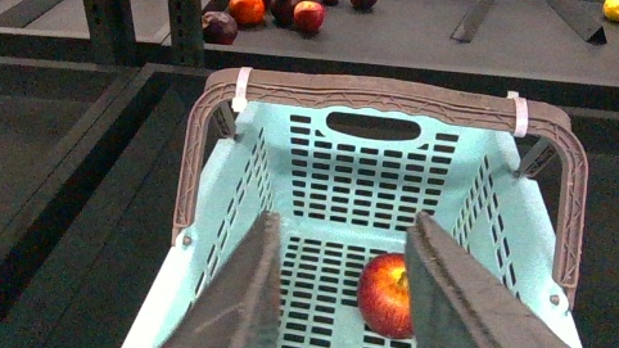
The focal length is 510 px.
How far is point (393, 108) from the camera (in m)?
0.362
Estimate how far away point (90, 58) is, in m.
0.974
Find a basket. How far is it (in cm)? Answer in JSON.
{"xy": [348, 193], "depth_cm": 63.4}
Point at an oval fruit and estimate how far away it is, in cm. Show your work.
Pixel: (245, 4)
Edge pixels: (229, 8), (263, 8)
Size in pixels = 263 − 229 = 34 px
True size ≈ 8.4 cm
Distance from the camera = focal length × true size / size in pixels = 510 × 8.4 / 34 = 126.0 cm
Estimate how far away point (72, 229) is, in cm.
63.8
